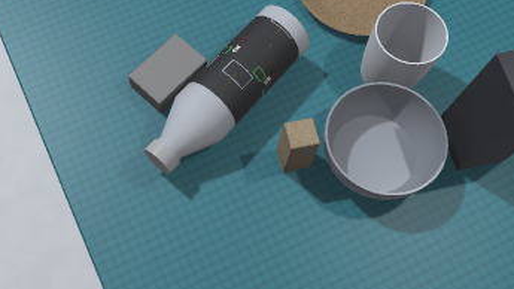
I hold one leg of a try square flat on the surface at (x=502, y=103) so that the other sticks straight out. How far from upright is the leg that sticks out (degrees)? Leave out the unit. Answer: 90
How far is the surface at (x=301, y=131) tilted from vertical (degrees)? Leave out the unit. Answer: 90
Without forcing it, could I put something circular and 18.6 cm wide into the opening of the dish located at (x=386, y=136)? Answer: nope
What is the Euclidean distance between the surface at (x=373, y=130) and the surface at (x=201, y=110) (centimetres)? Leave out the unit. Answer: 16.6
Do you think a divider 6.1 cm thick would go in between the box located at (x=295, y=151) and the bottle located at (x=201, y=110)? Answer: nope
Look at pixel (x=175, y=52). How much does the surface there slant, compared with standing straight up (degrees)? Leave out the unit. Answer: 90
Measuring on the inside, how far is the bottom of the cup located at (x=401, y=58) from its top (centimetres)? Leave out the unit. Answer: 6.8
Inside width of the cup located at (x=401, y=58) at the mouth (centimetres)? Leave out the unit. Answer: 5.9
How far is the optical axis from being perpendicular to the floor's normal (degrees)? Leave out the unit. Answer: 68
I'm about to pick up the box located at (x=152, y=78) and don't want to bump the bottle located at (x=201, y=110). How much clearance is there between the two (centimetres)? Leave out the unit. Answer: 0.8
